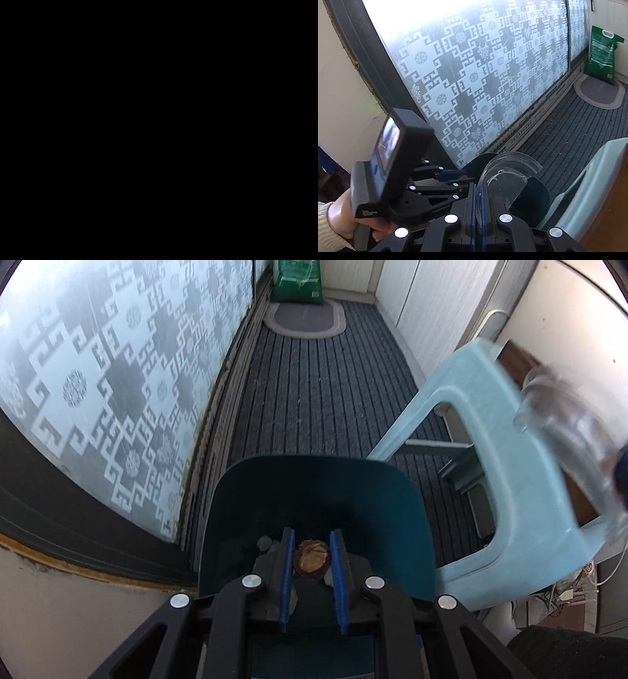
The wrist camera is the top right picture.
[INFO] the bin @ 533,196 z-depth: 359 millimeters
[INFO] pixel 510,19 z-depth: 414 millimeters
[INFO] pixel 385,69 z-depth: 257 millimeters
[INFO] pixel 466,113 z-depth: 461 millimeters
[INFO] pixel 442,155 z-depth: 453 millimeters
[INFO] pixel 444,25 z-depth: 304 millimeters
